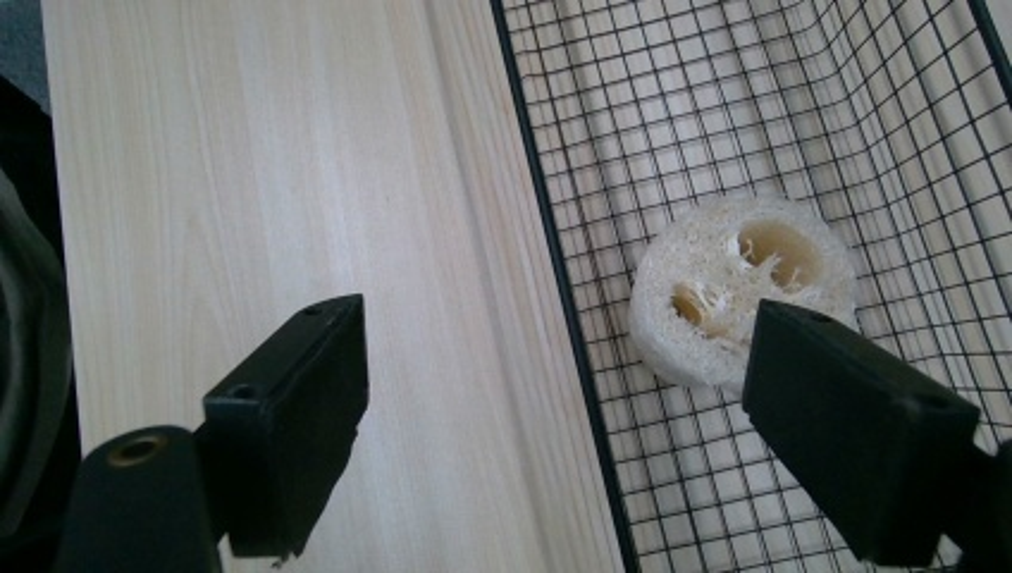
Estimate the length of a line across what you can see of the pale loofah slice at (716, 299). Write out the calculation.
Physical size ≈ 6.4 cm
Endpoints: (636, 342), (836, 236)
Size in pixels = √((836 - 636)² + (342 - 236)²) = 226 px
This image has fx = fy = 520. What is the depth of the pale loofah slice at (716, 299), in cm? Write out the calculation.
Depth = focal length × physical size / size in pixels = 520 × 6.4 / 226 = 14.7 cm
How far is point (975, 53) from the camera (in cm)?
23.0
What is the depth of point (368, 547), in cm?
22.9
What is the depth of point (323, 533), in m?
0.232
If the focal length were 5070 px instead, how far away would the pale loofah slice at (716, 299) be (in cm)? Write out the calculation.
Depth = focal length × physical size / size in pixels = 5070 × 6.4 / 226 = 143.6 cm
